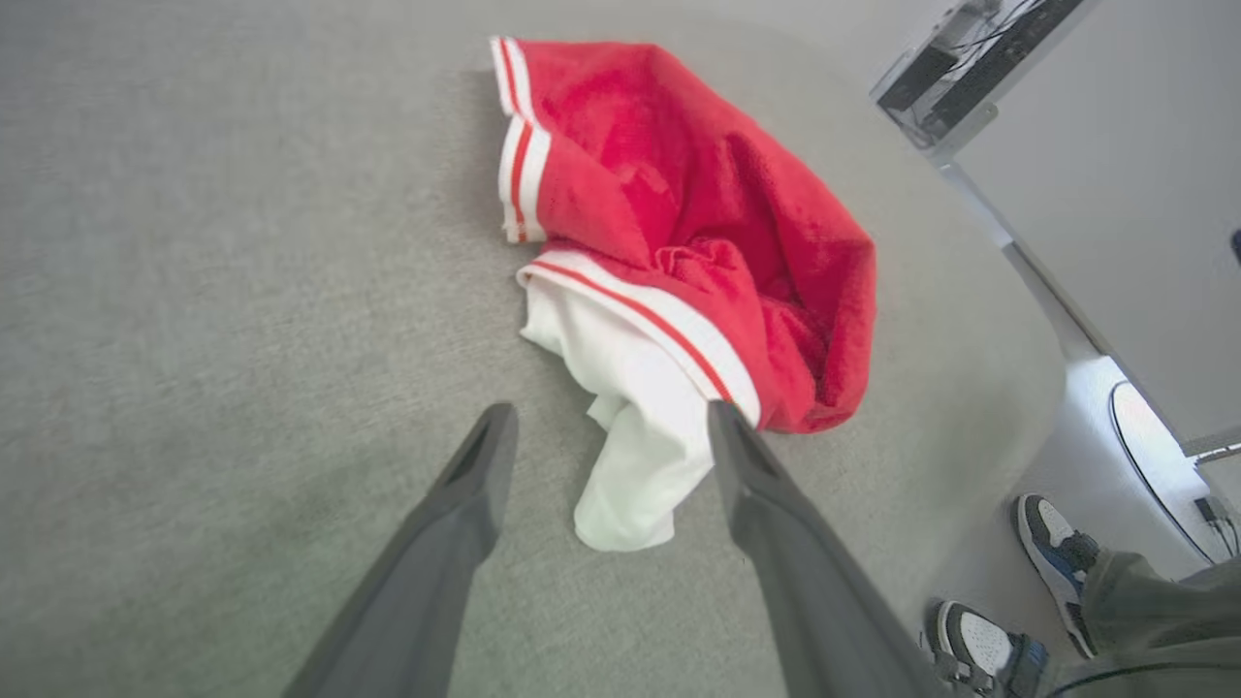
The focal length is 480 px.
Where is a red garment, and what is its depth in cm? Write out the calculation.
Location: (648, 180)
Edge pixels: (497, 76), (869, 356)
Size in the image = √((869 − 497)² + (356 − 76)²) = 466 px
Real size ≈ 20.3 cm
Distance from the camera = focal length × real size ÷ size in the image = 480 × 20.3 ÷ 466 = 20.9 cm
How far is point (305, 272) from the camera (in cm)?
16.8
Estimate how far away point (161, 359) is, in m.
0.138
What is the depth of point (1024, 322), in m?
0.405
